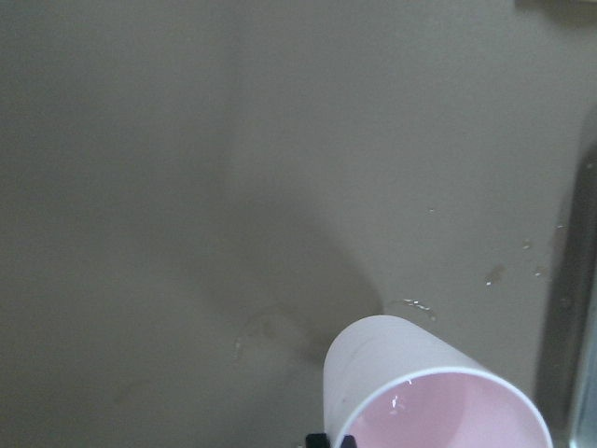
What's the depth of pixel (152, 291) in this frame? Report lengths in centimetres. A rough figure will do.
24 cm
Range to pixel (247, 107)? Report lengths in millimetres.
235 mm
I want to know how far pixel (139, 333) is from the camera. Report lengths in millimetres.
238 mm
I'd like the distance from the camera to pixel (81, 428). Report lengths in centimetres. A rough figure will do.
24 cm
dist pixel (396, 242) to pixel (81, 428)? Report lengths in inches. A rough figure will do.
8 in
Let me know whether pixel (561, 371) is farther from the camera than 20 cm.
yes
